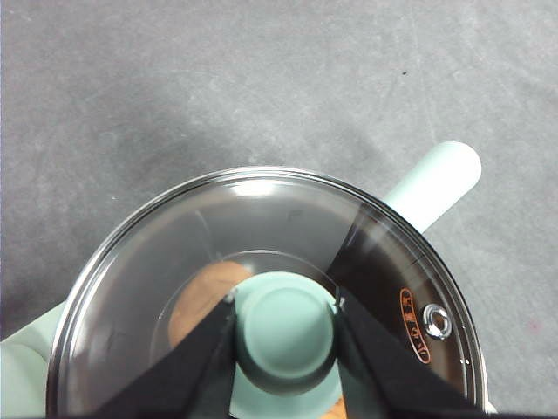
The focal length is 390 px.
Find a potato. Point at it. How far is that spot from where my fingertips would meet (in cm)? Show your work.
Where the fingertips would meet: at (288, 305), depth: about 12.3 cm
Potato: at (205, 292), depth: about 17.3 cm
Ahead = object depth - fingertip depth = 17.3 - 12.3 = 5.0 cm
Right of the fingertips: about -3.6 cm
Down from the fingertips: about 0.7 cm
Straight-line distance = sqrt(ahead^2 + right^2 + down^2) = sqrt(5.0^2 + (-3.6)^2 + 0.7^2) = 6.2 cm
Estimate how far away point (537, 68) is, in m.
0.430
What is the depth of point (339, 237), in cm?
18.0
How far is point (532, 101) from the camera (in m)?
0.410
